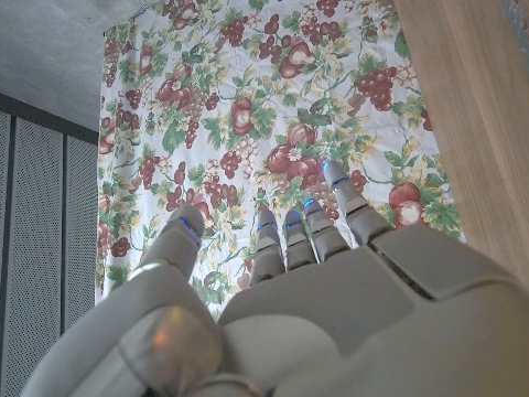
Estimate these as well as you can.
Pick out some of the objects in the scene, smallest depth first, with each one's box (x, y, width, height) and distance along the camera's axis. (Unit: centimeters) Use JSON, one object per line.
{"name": "floral fruit-print curtain", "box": [96, 0, 367, 316], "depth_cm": 61.3}
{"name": "gray perforated panel", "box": [1, 119, 62, 277], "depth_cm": 104.2}
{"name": "gray perforated panel", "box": [64, 138, 34, 191], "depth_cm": 129.2}

